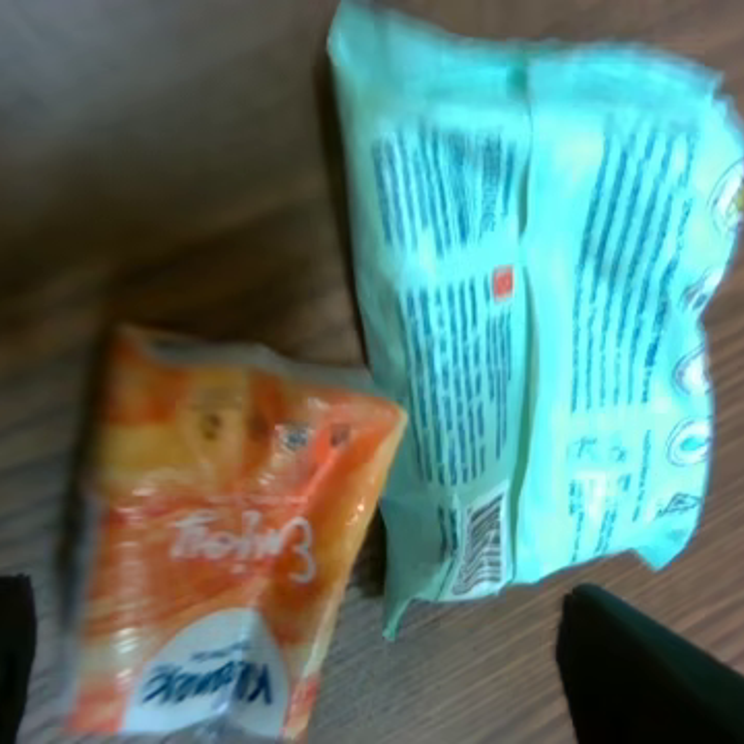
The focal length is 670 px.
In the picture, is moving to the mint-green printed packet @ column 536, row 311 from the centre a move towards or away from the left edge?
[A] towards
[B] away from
[B]
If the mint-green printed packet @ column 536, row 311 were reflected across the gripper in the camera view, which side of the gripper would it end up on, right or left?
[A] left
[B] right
[A]
